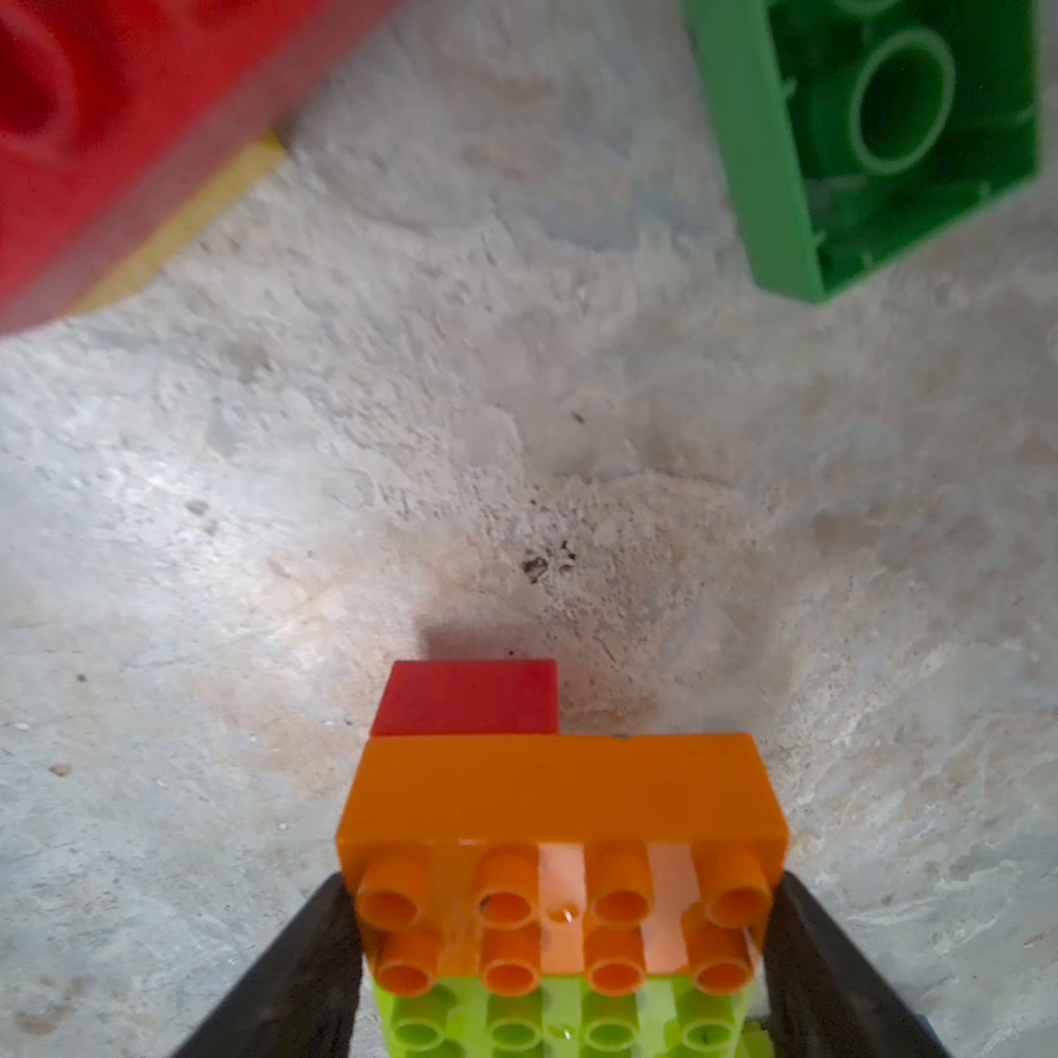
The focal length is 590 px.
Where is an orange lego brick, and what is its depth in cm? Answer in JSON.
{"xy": [536, 857], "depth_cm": 8.2}
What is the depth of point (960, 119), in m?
0.080
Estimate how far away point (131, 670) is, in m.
0.121
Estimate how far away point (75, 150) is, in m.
0.051
